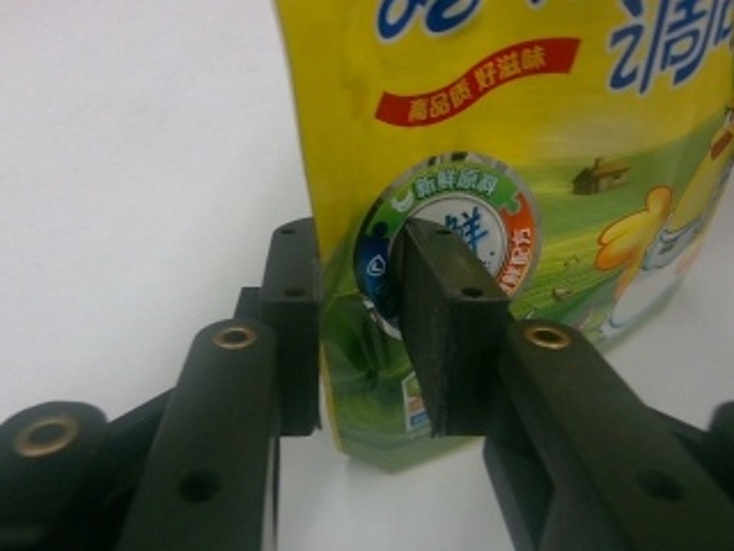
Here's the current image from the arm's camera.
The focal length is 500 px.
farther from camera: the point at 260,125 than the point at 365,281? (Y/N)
Y
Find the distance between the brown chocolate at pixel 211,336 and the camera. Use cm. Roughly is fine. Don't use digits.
No brown chocolate in this image
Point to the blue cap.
Blue cap not visible
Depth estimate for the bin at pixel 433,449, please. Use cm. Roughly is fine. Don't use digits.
Can't see any bin
